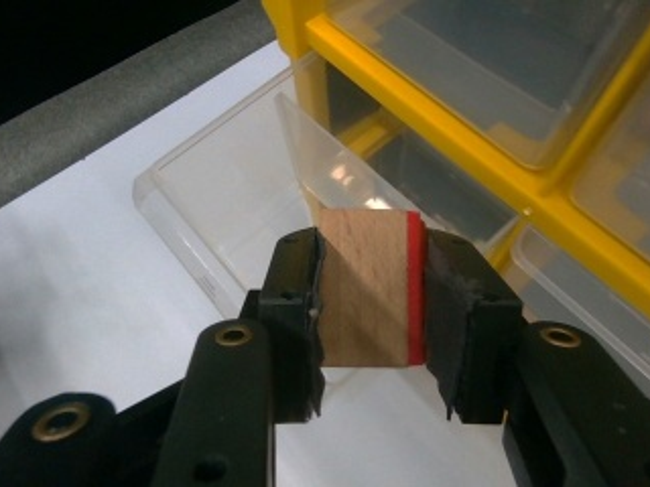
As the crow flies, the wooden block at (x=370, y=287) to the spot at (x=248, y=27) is 1.345 m.
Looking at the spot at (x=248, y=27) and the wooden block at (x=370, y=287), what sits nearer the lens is the wooden block at (x=370, y=287).
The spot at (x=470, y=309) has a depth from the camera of 0.072 m.
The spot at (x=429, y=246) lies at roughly 0.097 m from the camera.
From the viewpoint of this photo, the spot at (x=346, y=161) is 0.194 m away.
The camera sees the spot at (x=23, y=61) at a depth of 1.080 m.
